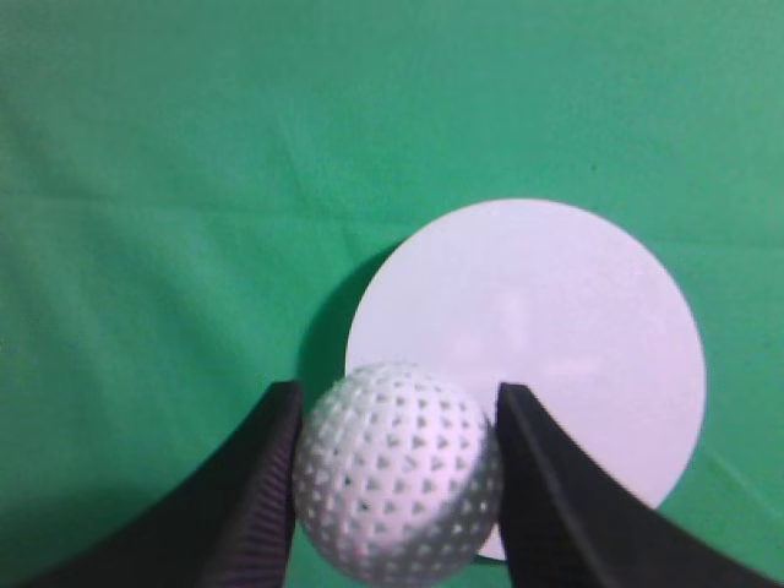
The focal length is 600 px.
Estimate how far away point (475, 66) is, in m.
0.236
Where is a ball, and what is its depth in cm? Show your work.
Pixel: (398, 477)
Opposite edges: (303, 432), (494, 525)
Span in the image = √((494 − 303)² + (525 − 432)²) = 212 px
True span ≈ 3.6 cm
Distance = focal length × true span ÷ span in the image = 600 × 3.6 ÷ 212 = 10.2 cm
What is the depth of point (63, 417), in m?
0.240
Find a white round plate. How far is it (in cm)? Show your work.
Pixel: (532, 293)
Opposite edges: (389, 257), (704, 396)
Span in the image = √((704 − 389)² + (396 − 257)²) = 344 px
True span ≈ 11.5 cm
Distance = focal length × true span ÷ span in the image = 600 × 11.5 ÷ 344 = 20.1 cm
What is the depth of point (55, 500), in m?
0.236
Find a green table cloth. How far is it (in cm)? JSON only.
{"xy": [216, 164], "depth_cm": 24.7}
